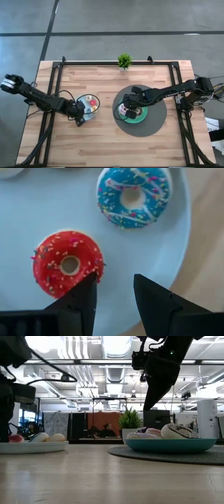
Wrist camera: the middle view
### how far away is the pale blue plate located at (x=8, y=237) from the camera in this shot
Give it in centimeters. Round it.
approx. 11 centimeters

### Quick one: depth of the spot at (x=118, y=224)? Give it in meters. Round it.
approx. 0.12 meters

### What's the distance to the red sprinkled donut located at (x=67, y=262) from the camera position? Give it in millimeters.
approx. 113 millimeters

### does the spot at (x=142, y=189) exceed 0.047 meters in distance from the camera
yep

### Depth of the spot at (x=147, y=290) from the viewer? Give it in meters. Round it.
approx. 0.08 meters

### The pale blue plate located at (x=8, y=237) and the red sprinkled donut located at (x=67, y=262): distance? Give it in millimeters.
approx. 50 millimeters

